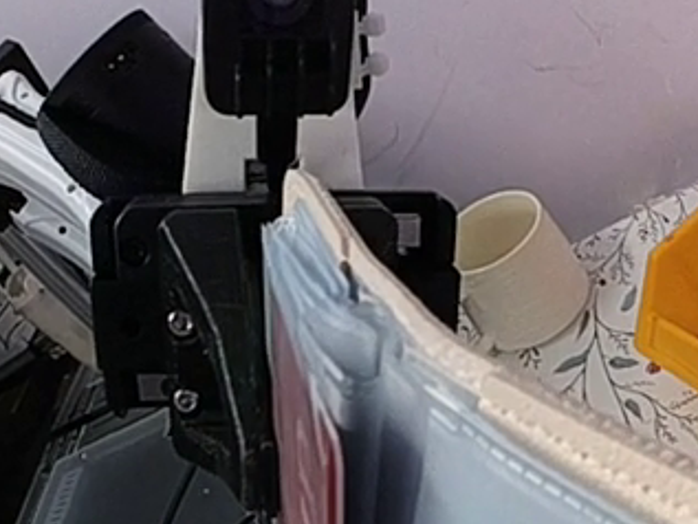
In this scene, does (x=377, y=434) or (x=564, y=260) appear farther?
(x=564, y=260)

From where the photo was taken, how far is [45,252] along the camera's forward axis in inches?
28.52

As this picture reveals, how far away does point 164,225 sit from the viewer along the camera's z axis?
18.0cm

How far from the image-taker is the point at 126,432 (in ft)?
2.833

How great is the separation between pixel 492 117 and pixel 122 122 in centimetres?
44.2

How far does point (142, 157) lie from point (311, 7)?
0.370 ft

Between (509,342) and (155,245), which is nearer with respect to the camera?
(155,245)

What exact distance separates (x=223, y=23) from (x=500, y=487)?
0.449ft

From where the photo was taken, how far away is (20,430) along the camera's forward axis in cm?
317.0

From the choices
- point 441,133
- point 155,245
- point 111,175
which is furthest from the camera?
point 441,133

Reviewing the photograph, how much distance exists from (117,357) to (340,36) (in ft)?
0.358

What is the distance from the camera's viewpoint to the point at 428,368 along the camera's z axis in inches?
2.82

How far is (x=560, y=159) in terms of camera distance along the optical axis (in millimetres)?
658

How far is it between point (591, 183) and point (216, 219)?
556mm

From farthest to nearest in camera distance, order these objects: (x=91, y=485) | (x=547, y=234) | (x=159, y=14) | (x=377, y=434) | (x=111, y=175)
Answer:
1. (x=91, y=485)
2. (x=159, y=14)
3. (x=547, y=234)
4. (x=111, y=175)
5. (x=377, y=434)

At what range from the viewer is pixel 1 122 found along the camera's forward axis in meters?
0.410

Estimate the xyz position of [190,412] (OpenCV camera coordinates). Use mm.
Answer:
(-40, 38, 185)

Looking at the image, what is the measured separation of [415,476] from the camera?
0.075 metres

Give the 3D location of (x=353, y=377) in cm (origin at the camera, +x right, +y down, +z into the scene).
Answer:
(0.0, 1.2, 8.0)

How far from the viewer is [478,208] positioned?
22.74 inches

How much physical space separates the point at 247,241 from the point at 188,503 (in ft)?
1.878

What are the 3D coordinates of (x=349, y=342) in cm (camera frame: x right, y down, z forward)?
(0.0, 0.9, 8.1)
